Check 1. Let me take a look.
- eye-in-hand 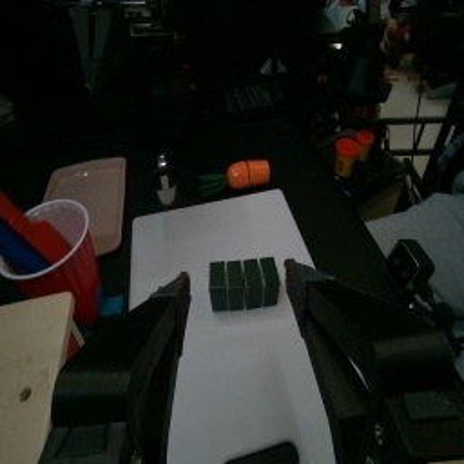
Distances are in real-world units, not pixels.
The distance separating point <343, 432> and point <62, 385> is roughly 9.0 cm.
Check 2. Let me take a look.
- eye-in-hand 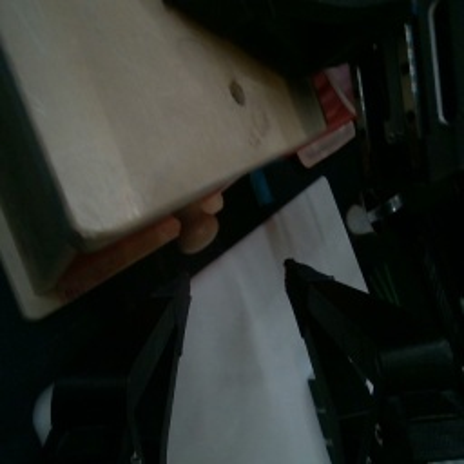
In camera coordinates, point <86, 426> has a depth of 6.9 cm.
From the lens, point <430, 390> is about 7.2 cm away.
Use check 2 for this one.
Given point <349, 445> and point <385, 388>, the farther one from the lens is point <349, 445>.
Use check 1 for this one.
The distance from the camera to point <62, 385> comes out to 7.0 cm.
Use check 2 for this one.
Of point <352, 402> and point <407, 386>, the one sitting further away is point <352, 402>.
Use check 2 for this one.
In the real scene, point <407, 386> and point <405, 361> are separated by 0.5 cm, point to point.
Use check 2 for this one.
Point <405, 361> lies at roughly 7.2 cm from the camera.
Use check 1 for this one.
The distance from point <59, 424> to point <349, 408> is 9.2 cm.
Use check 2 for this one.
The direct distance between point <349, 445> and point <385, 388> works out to 3.8 cm.
